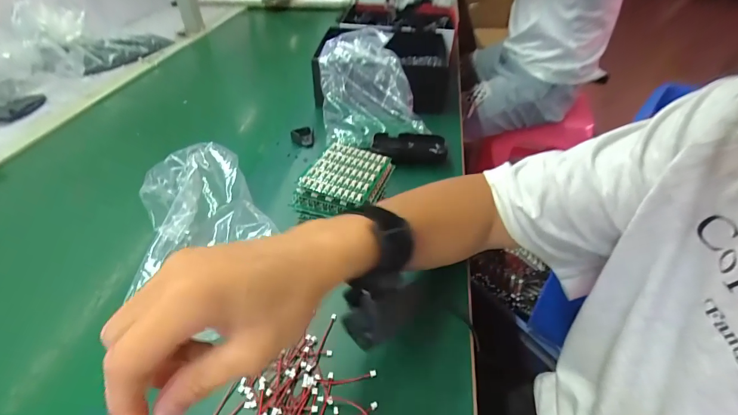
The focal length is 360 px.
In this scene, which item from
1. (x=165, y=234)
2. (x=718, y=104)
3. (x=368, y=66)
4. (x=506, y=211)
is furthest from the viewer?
(x=368, y=66)

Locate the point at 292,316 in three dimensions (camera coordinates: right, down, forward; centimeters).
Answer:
(-4.0, 5.8, 18.7)

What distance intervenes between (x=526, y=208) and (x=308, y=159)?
1.084ft

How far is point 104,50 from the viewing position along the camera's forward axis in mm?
859

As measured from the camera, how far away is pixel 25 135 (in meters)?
0.685

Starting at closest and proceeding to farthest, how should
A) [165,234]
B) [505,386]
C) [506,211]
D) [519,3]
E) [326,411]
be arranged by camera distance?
[326,411], [506,211], [165,234], [505,386], [519,3]

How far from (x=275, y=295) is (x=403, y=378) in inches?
6.71

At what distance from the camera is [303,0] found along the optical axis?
1463 mm

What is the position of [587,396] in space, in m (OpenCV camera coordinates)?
(0.212, 0.183, 0.346)

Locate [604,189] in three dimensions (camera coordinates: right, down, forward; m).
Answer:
(0.174, -0.013, 0.264)

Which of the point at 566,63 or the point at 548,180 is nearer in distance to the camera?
the point at 548,180

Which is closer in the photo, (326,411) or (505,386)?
(326,411)

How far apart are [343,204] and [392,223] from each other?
15.4 cm

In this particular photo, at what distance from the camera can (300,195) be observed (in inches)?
15.98

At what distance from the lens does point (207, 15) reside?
1.571 meters

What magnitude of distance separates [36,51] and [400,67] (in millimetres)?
761

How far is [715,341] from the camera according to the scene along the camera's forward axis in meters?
0.221

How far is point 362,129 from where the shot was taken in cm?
56.5

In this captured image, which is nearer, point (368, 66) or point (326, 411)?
point (326, 411)

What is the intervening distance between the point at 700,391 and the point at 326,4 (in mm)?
1533

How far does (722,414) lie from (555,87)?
104.7 cm

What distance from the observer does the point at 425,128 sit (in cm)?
57.1

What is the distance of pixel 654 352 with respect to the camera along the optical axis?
0.894 feet
